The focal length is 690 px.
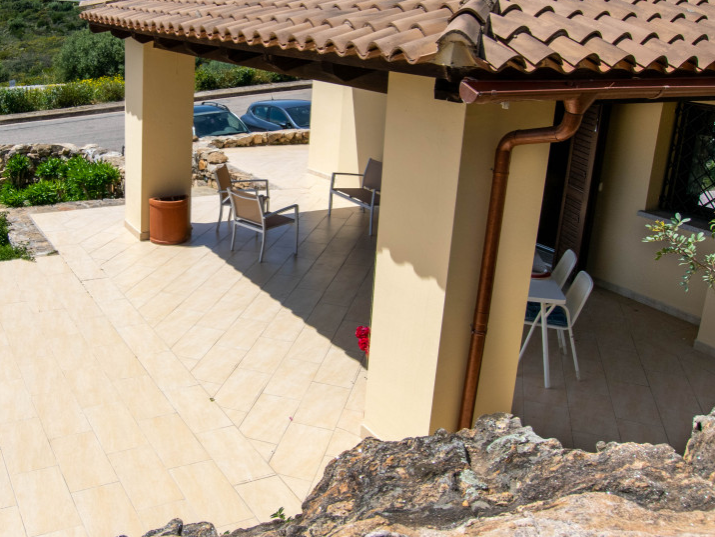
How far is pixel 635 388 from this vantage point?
6175 millimetres

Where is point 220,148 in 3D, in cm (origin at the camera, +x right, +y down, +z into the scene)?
(-281, -245, 1372)

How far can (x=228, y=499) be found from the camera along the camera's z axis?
15.0 ft

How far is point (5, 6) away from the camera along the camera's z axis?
58.2 m

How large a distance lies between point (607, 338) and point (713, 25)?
3.02 m

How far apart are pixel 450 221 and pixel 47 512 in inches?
121

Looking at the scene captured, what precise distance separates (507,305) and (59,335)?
4.09m

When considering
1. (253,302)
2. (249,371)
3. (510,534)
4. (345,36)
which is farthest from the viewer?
(253,302)

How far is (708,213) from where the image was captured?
24.3ft

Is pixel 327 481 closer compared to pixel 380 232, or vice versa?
pixel 327 481

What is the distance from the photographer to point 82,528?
4.17m

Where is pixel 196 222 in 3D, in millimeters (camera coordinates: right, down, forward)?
(-2321, -654, 9667)

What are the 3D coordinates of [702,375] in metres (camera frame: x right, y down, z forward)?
(2.69, 0.81, 6.51)

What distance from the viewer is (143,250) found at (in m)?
8.37

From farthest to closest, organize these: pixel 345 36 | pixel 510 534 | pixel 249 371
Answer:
pixel 249 371 > pixel 345 36 > pixel 510 534

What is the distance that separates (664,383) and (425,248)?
2843 millimetres

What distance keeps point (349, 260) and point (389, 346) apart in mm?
3694

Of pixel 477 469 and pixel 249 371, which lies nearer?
pixel 477 469

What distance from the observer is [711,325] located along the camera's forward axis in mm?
6866

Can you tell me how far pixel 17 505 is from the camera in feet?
14.0

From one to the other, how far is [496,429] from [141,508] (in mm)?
2250

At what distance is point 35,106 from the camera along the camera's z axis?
21770 mm

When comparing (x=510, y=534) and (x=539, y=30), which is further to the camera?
(x=539, y=30)
